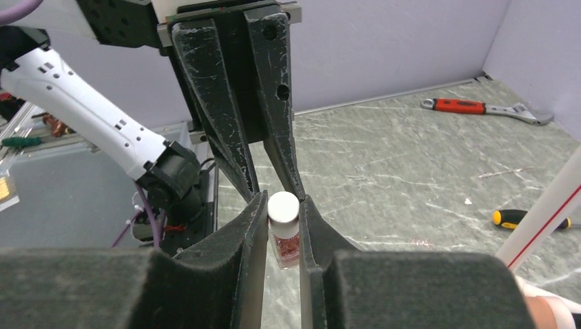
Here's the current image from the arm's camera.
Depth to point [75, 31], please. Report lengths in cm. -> About 27 centimeters
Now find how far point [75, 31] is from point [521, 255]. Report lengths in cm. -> About 51 centimeters
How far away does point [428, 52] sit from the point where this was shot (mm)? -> About 736 millimeters
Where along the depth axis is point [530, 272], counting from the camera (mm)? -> About 414 millimeters
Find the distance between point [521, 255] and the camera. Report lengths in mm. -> About 324 millimeters
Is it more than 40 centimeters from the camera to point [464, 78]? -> Yes
